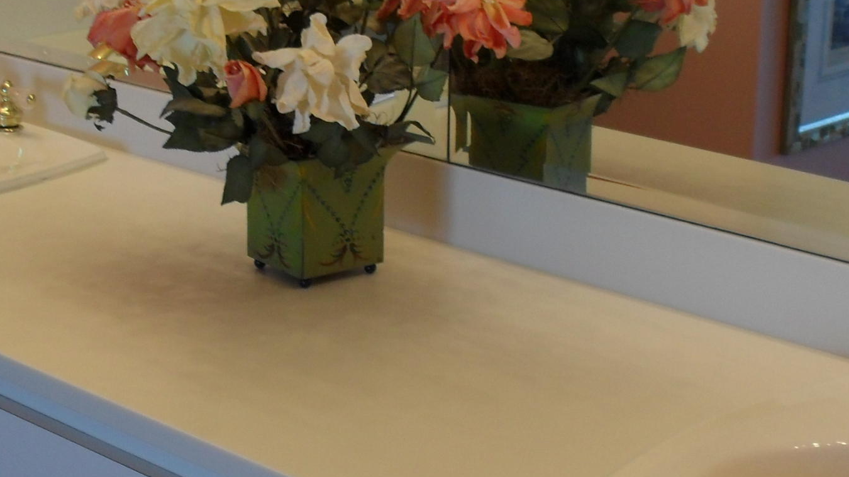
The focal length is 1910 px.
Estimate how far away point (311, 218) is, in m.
1.917
